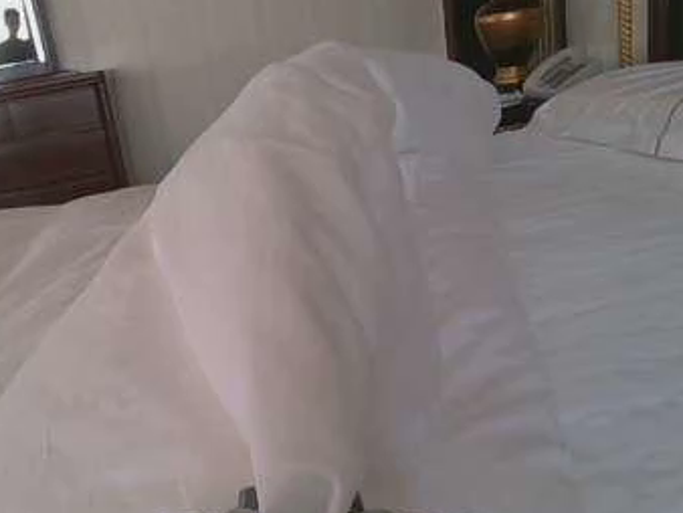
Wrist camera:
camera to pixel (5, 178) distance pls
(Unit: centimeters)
311.3 centimeters
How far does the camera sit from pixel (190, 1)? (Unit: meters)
3.563 meters
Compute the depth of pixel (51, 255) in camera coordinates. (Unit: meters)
1.215 meters
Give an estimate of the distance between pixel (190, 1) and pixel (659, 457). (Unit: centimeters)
338.3 centimeters
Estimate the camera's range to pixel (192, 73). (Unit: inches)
143.2 inches
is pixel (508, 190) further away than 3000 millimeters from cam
no
